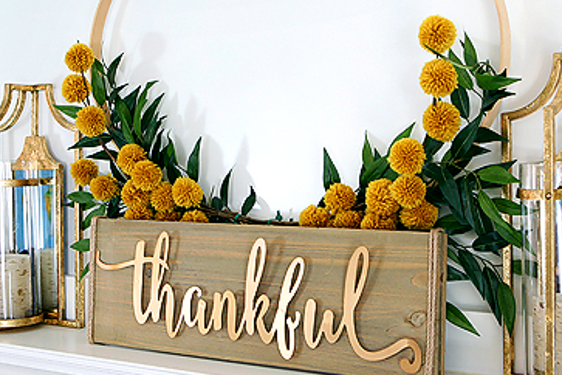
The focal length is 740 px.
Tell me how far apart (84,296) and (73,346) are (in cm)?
13

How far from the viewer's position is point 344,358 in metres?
1.03

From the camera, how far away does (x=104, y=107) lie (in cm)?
128

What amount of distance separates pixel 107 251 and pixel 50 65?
1.42 feet

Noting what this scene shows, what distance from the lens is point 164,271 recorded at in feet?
3.85

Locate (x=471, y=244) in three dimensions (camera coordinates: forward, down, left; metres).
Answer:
(1.06, 0.08, -0.27)

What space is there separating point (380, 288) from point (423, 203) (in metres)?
0.13

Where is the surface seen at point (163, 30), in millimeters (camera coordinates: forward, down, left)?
(1305, -278, 208)

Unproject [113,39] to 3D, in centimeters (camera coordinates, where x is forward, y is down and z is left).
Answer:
(136, -27, 31)

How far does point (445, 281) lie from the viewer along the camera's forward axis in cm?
97

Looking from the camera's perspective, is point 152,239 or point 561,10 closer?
point 561,10

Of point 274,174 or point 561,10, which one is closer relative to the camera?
point 561,10

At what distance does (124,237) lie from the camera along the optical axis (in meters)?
1.21

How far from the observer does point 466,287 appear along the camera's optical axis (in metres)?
1.07

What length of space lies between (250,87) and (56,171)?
422 mm

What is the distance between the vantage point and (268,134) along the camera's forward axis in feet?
3.98

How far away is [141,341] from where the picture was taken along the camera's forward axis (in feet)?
3.94

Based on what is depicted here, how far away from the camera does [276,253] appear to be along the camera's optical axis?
108 cm

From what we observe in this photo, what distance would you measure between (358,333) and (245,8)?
56cm

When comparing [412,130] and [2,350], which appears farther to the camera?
[2,350]

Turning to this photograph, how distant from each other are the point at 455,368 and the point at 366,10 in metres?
0.55
